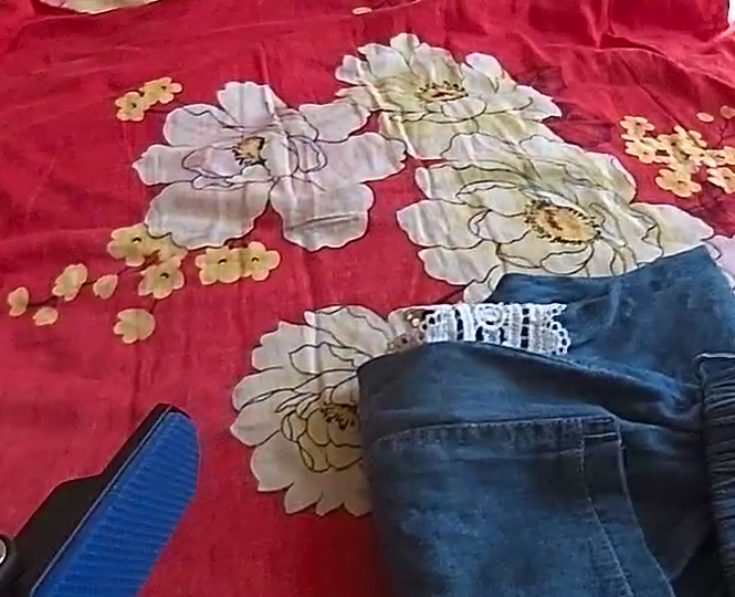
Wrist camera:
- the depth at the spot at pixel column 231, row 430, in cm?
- about 28.3 cm
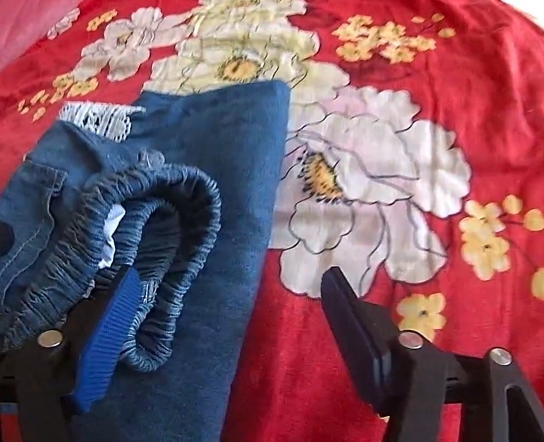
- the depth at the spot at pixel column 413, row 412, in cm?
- about 5.5 cm
